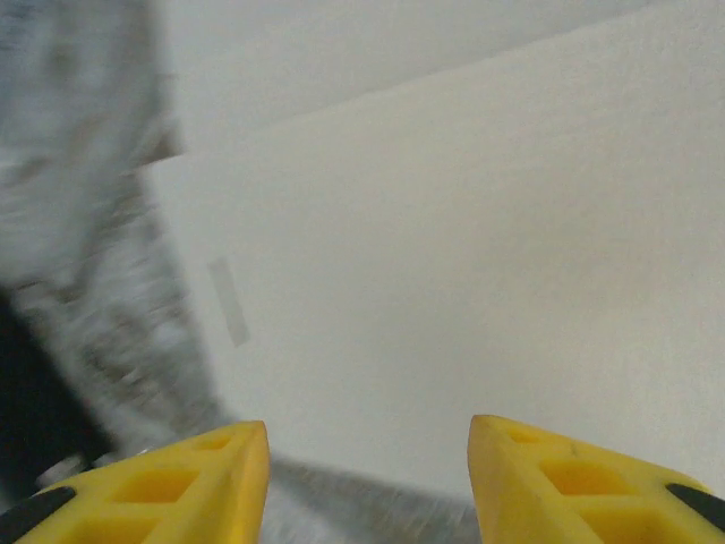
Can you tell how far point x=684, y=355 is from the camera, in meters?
0.127 meters.

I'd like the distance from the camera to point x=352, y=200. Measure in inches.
Looks like 6.8 inches.

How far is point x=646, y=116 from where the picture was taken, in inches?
4.7 inches from the camera.

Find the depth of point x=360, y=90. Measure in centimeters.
That's 16.1 centimeters.

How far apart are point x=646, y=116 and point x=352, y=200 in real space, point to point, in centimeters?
It's about 9.8 centimeters.

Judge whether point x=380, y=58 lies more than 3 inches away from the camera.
Yes

